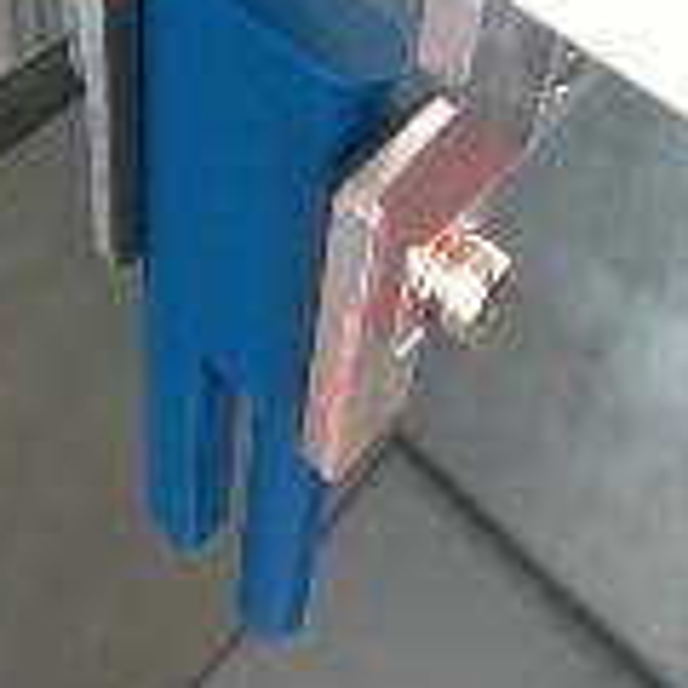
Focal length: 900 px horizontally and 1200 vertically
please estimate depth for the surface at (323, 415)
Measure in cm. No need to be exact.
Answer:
13
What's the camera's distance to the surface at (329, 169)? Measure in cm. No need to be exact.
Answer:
12
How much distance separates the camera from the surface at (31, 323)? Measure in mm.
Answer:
372
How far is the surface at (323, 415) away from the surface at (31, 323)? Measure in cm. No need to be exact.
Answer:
28
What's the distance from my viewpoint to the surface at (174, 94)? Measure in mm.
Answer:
130
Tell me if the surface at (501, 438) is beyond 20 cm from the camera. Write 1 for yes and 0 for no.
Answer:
1
